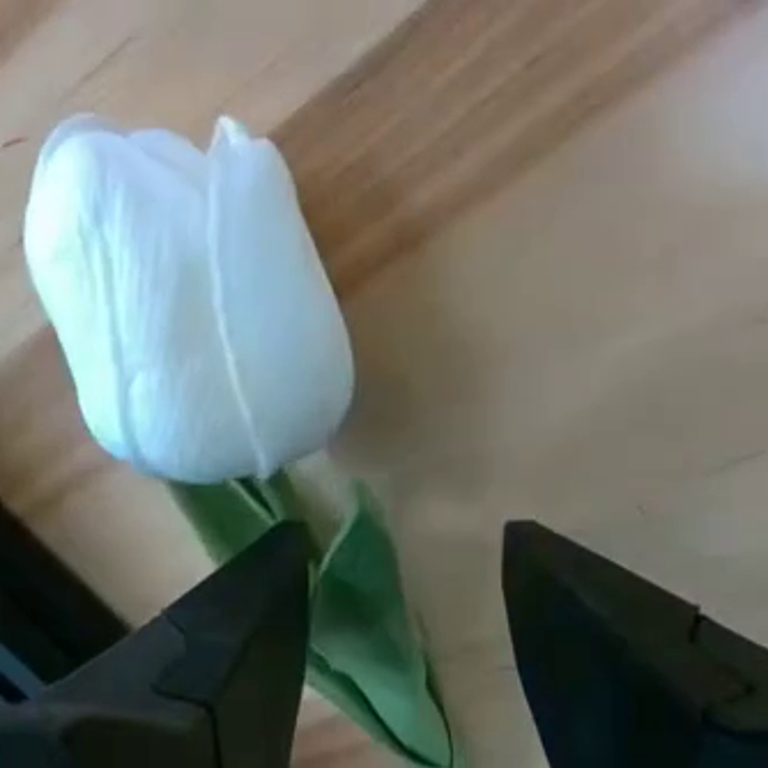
The estimated depth of the white tulip from the camera is 7.9 centimetres.
Measured against the claw, the white tulip lies left.
In my own camera frame, to point at the white tulip I have to go up.
